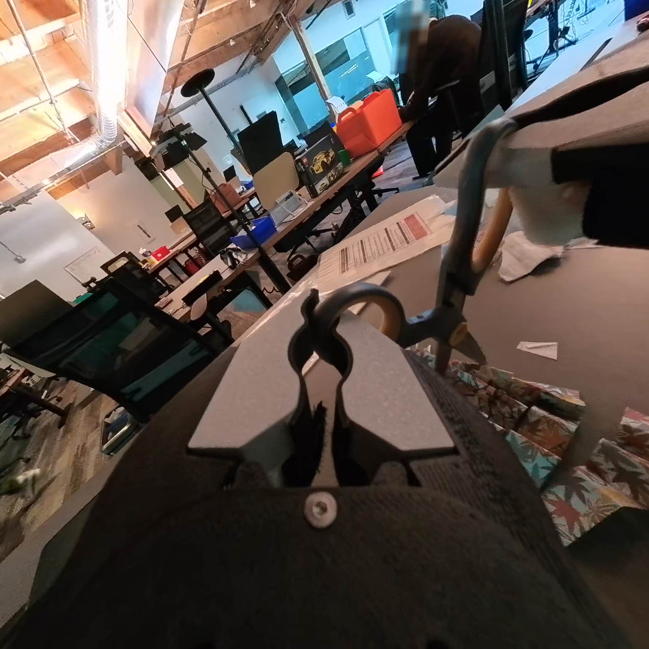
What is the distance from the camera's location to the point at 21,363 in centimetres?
128.7

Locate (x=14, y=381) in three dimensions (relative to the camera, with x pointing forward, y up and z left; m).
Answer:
(3.006, -0.629, 3.428)

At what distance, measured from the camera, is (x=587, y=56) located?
94.9cm

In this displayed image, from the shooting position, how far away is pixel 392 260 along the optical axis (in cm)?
47.5

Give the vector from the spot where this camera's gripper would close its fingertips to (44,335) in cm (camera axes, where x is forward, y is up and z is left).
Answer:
(74.8, -5.0, 92.6)

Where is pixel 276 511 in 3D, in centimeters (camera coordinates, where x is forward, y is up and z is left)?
(5.0, -3.4, 0.9)

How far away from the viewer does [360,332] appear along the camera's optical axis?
0.343ft

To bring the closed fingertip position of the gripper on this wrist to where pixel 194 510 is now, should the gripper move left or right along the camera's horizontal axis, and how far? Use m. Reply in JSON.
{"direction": "left", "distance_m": 0.024}

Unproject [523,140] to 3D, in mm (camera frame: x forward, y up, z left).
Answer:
(116, 78, -84)

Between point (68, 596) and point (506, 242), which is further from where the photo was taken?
point (506, 242)

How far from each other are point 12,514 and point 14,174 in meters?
5.439

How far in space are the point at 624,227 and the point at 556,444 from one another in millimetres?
152

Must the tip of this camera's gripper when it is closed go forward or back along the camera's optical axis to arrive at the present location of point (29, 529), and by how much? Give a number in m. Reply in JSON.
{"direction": "forward", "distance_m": 1.856}

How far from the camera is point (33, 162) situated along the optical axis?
472.5 cm

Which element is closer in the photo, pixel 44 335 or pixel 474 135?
pixel 474 135

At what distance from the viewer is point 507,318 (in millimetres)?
281

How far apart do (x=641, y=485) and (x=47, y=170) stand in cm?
743.3

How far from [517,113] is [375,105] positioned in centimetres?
240.0

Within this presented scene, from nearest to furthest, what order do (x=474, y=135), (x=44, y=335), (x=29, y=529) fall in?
(x=474, y=135) < (x=44, y=335) < (x=29, y=529)

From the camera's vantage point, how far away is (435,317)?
0.151 m

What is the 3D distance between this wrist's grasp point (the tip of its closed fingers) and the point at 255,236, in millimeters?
1688

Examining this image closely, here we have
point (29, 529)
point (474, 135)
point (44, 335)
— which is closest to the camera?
point (474, 135)

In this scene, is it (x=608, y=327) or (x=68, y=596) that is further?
(x=608, y=327)

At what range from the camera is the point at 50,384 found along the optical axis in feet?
15.810

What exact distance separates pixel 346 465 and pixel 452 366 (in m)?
0.138

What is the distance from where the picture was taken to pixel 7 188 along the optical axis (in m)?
4.630

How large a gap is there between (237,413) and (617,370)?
27.3cm
